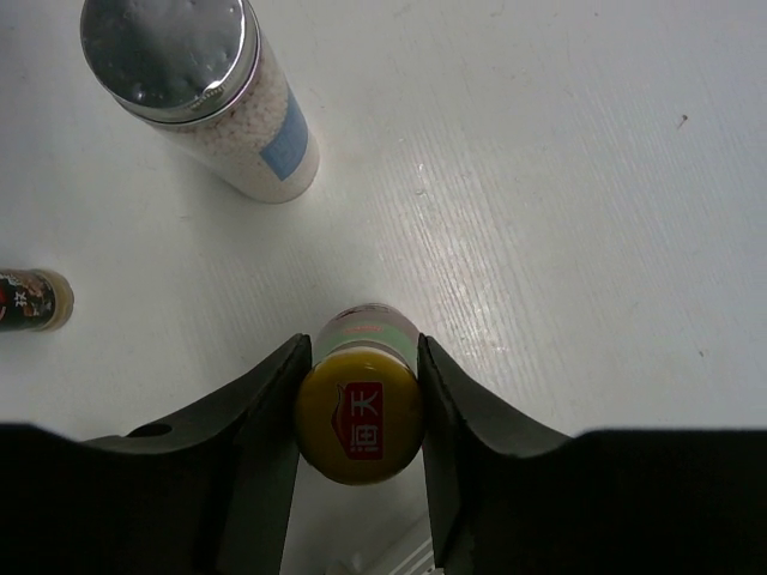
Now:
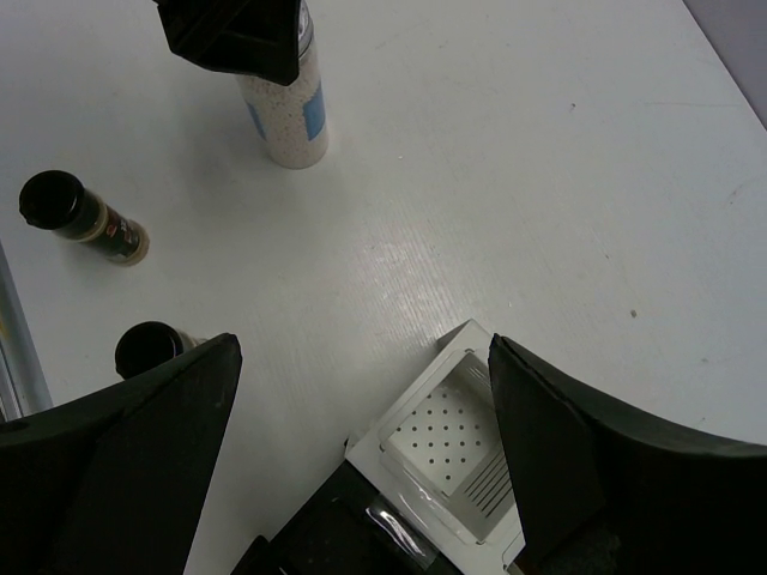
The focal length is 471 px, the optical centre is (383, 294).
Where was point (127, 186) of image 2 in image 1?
[43, 219]
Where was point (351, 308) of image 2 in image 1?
hidden
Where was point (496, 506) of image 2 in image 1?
out of view
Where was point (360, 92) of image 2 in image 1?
[367, 87]
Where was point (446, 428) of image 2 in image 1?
out of view
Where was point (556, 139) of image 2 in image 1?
[651, 171]
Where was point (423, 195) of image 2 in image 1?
[448, 251]
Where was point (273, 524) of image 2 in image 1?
out of view
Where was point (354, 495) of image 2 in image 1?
out of view
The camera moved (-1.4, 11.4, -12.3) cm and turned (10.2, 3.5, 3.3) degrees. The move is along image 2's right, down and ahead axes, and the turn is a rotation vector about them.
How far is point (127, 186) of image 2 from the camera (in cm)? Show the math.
Match in image 1: (43, 219)
Lens distortion: small
With the camera's turn undone = (43, 219) rotated by (-10.2, -3.5, -3.3) degrees = (-1, 323)
Disparity in y = 323 - 186 = 137 px
Pixels from centre = 323 - 294 = 29 px
Depth = (focal length * move down - pixels from centre * move ahead) / disparity = (471 * 11.4 - 29 * (-12.3)) / 137 = (5369.4 - (-356.7)) / 137 = 5726.1 / 137 = 41.8 cm
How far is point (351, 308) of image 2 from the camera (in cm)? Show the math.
Match in image 1: hidden, so can't triangulate
Estimated depth: about 40.4 cm
